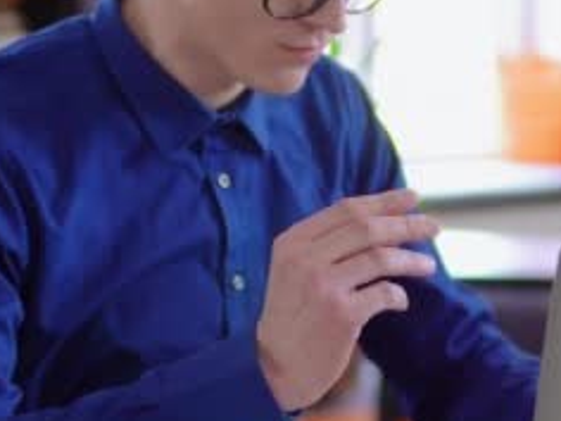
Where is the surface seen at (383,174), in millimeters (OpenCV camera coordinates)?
(110, -38, 2013)

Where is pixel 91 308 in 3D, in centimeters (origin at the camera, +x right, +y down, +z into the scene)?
(-17, 9, 171)

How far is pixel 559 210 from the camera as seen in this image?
5825 mm

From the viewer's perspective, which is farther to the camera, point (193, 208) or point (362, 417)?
point (362, 417)

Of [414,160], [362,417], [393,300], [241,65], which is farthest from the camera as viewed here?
[414,160]

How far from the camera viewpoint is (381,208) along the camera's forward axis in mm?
1294

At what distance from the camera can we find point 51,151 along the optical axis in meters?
1.69

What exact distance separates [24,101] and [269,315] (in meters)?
0.45

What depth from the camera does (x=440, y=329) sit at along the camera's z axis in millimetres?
1837

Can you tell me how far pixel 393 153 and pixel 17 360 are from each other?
1.66 ft

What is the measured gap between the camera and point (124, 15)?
6.00 ft

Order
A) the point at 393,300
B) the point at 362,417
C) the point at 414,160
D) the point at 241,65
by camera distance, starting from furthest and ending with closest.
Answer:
1. the point at 414,160
2. the point at 362,417
3. the point at 241,65
4. the point at 393,300

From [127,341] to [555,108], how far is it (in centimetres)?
448

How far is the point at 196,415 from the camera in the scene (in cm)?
140

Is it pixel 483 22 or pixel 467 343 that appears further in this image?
pixel 483 22

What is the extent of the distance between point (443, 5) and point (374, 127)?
162 inches

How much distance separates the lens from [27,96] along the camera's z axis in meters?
1.71

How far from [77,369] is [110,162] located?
190mm

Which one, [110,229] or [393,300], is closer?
[393,300]

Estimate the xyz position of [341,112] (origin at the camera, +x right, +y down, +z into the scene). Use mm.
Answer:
(63, -101, 1968)

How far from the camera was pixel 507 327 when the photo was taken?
314cm

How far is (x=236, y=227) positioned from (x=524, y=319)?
140 centimetres

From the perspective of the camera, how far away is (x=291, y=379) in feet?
4.53
